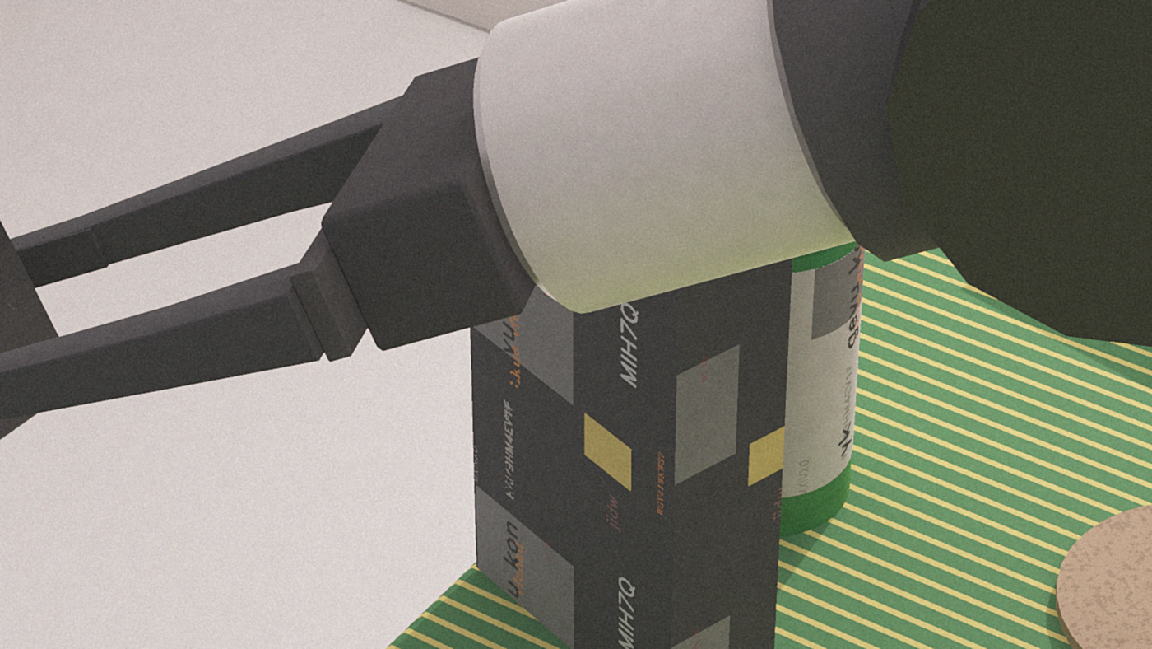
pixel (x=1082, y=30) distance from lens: 24 inches
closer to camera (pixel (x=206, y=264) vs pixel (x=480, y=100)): pixel (x=480, y=100)
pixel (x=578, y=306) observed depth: 27 inches
